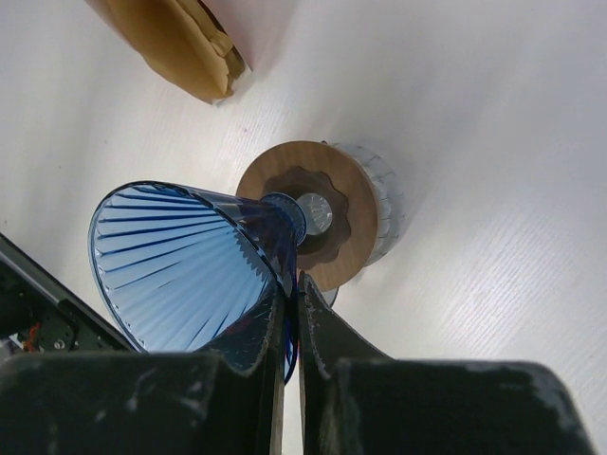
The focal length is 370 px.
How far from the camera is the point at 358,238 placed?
229 mm

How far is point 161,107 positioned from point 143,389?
41.0cm

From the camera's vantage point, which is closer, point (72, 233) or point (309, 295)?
point (309, 295)

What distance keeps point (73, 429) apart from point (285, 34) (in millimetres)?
353

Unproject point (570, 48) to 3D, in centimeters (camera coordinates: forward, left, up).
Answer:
(25.5, -18.5, 12.6)

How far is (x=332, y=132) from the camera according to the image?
328mm

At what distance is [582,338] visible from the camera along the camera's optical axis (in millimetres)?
286

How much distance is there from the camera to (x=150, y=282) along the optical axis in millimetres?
164

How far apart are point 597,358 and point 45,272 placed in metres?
0.638

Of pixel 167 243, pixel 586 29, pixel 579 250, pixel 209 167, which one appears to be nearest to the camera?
pixel 167 243

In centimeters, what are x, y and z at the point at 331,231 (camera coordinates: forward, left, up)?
(23.6, -1.8, -0.1)

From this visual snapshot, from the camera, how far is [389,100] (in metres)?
0.306

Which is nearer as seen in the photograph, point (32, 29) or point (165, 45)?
point (165, 45)

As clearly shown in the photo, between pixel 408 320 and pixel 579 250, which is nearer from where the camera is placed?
pixel 579 250

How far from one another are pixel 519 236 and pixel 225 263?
0.772ft

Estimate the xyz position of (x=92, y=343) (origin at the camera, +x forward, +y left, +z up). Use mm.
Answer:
(500, 287, -154)

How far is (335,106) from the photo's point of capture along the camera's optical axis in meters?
0.323

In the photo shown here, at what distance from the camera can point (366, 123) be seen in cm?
31.6

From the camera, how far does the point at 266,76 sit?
0.341 meters

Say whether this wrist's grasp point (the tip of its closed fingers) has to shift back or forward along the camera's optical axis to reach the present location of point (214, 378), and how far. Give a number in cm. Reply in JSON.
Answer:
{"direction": "back", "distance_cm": 11.7}

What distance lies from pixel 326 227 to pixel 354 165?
0.172ft

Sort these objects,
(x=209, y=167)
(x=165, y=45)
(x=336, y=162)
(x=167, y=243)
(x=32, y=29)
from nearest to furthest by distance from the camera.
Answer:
(x=167, y=243), (x=336, y=162), (x=165, y=45), (x=209, y=167), (x=32, y=29)

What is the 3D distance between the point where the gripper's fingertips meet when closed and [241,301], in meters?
0.037

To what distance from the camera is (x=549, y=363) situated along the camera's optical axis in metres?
0.298

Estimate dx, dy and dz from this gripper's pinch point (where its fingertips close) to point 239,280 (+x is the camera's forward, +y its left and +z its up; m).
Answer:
(0.027, 0.027, -0.003)

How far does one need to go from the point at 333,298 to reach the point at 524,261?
0.164 metres

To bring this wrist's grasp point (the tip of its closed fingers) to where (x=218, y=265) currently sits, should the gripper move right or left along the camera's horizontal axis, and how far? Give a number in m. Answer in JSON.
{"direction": "left", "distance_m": 0.036}
